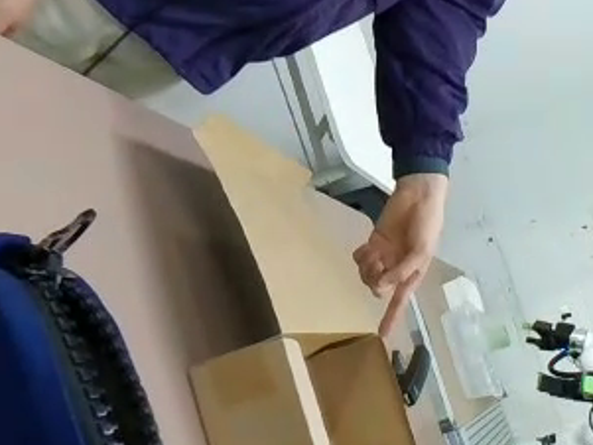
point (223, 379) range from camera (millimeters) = 529
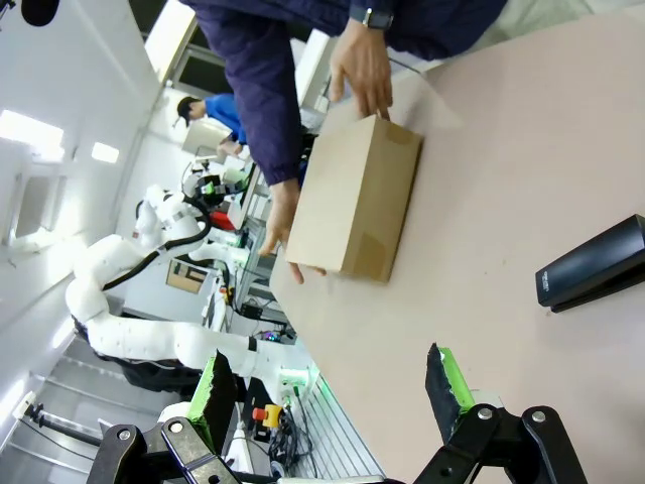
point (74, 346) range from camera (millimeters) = 3757
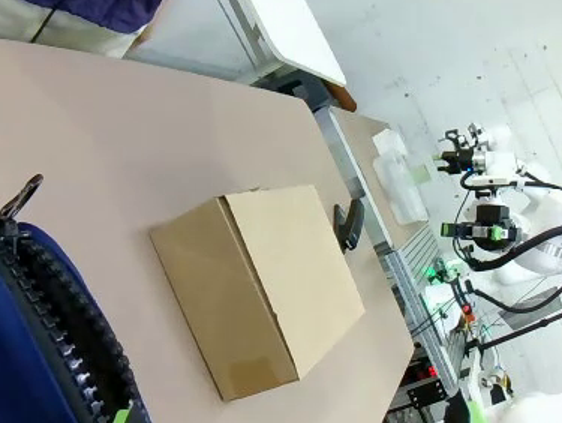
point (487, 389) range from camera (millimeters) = 2022
